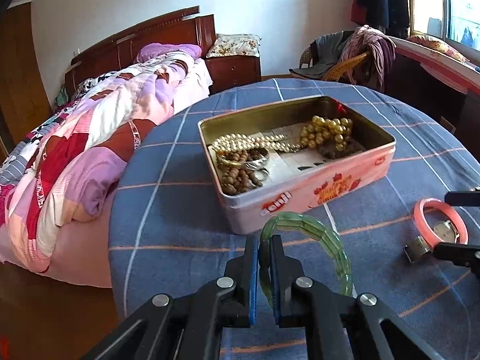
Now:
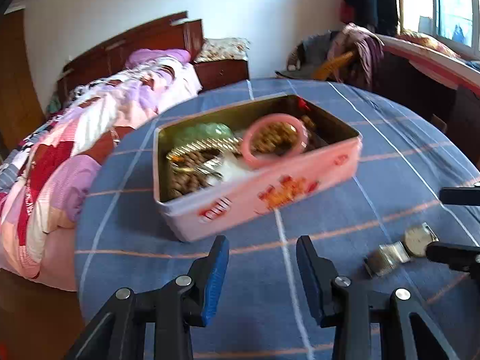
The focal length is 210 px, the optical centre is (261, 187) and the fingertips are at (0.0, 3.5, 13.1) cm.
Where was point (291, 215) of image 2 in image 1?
[337, 209]
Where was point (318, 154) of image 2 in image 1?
[362, 155]
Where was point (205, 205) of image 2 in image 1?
[270, 199]
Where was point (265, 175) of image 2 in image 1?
[321, 173]
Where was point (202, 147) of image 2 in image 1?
[249, 143]
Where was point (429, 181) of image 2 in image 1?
[448, 183]
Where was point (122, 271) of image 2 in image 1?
[176, 267]
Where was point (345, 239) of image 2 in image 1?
[385, 231]
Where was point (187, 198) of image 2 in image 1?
[252, 192]
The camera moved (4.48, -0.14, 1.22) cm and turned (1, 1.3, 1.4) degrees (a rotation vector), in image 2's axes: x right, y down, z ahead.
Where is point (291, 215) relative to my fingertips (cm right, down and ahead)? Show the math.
In image 1: (337, 209)
Lens distortion: too large to triangulate
Estimated depth ≈ 18.1 cm
Right of the camera = (x − centre x) × depth ÷ focal length = (291 − 261) × 18.1 ÷ 210 = 2.6 cm
Down from the camera = (y − centre y) × depth ÷ focal length = (215 − 187) × 18.1 ÷ 210 = 2.4 cm
From the fingertips = (right, down, depth) − fingertips = (2.6, 2.4, 18.1) − (0.0, 3.5, 13.1) = (2.6, -1.1, 5.0) cm
Is that point where the fingertips would close? no
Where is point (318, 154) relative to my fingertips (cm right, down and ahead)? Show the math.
In image 1: (362, 155)
Lens distortion: too large to triangulate
Estimated depth ≈ 16.9 cm
Right of the camera ≈ 4.8 cm
Down from the camera ≈ -2.7 cm
From the fingertips = (right, down, depth) − fingertips = (4.8, -2.7, 16.9) − (0.0, 3.5, 13.1) = (4.8, -6.2, 3.8) cm
Is that point where the fingertips would close? no
